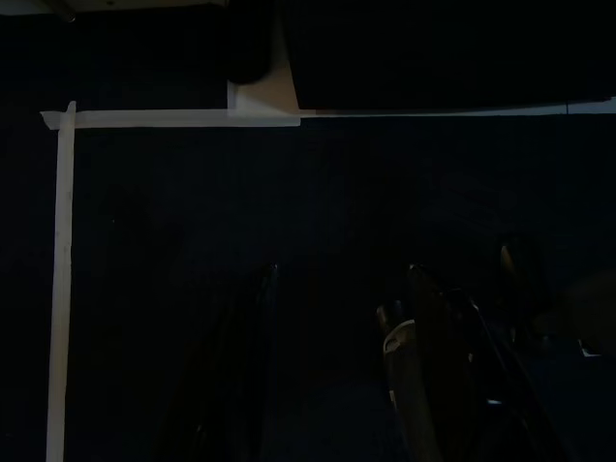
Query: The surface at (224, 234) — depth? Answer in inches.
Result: Approximately 25 inches
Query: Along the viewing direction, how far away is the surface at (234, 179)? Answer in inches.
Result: Approximately 25 inches
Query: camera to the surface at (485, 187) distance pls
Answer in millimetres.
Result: Approximately 629 millimetres
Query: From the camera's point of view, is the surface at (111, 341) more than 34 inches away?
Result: No
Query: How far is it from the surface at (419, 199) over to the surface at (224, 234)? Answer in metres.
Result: Approximately 0.32 metres
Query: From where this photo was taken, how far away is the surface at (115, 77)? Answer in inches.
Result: Approximately 26 inches
